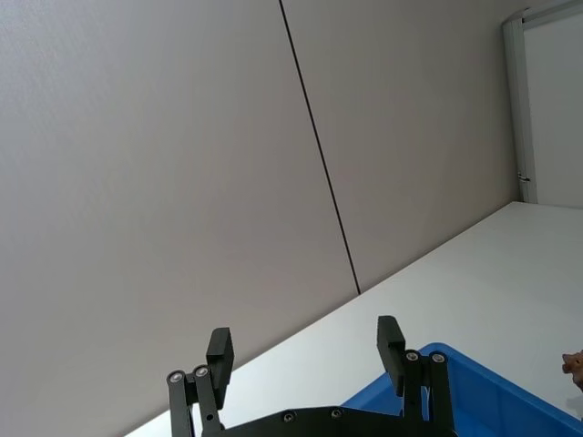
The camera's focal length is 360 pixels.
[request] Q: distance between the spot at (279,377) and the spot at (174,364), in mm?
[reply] ~141 millimetres
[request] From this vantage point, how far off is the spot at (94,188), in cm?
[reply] ~40.7 centimetres
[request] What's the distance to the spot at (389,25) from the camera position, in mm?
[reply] ~561 millimetres
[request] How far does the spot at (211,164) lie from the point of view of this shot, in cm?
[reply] ~46.7 centimetres
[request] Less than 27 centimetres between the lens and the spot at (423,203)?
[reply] no
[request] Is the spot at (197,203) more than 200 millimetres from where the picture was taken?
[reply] yes
